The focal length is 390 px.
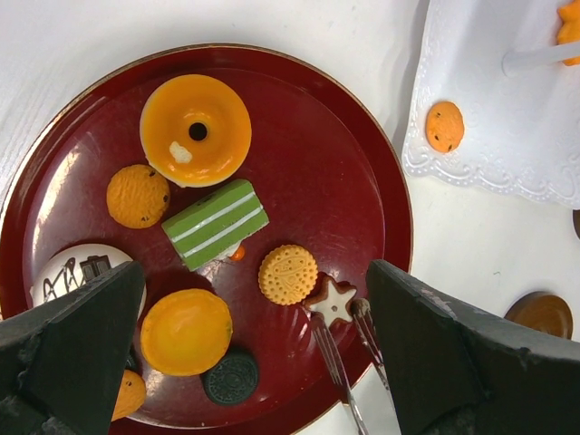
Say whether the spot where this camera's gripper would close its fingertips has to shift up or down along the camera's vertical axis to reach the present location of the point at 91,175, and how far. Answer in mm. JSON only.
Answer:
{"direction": "up", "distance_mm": 46}

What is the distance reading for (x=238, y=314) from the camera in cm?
30.5

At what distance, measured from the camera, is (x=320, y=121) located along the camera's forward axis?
1.008 feet

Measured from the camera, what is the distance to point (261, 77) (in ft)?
0.924

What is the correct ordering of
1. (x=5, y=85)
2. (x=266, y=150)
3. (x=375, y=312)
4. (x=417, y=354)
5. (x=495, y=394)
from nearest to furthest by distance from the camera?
(x=495, y=394) → (x=417, y=354) → (x=375, y=312) → (x=5, y=85) → (x=266, y=150)

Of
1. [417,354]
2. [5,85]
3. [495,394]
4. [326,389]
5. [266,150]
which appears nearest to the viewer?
[495,394]

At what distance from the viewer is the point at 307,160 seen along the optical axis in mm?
308

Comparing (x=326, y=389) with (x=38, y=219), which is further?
(x=326, y=389)

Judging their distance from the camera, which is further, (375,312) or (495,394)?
(375,312)

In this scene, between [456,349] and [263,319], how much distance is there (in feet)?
0.793

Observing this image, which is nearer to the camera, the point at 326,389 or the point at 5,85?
the point at 5,85

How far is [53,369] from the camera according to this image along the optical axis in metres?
0.080

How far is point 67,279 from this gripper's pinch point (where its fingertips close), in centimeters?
14.0

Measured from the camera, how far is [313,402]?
33.3cm

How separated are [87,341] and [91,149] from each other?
0.595 ft

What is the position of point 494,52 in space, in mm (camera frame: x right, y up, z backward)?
(185, 151, -369)

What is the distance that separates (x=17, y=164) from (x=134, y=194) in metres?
0.072

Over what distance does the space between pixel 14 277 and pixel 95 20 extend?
168 mm

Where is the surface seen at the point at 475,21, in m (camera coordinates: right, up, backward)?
(0.162, 0.172, -0.354)

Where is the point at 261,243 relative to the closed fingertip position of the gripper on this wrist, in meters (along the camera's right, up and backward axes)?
(-0.009, -0.001, -0.155)

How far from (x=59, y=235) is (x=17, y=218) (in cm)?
2.6

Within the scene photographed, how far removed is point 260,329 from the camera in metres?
0.315

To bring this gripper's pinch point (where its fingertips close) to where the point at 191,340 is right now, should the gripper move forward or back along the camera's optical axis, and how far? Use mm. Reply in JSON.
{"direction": "forward", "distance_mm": 113}

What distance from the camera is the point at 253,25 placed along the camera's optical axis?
0.277 meters

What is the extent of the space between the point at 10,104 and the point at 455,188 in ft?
1.189

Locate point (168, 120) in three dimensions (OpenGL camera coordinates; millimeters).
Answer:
(-74, 58, -232)

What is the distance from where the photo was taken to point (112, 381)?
11.3 centimetres
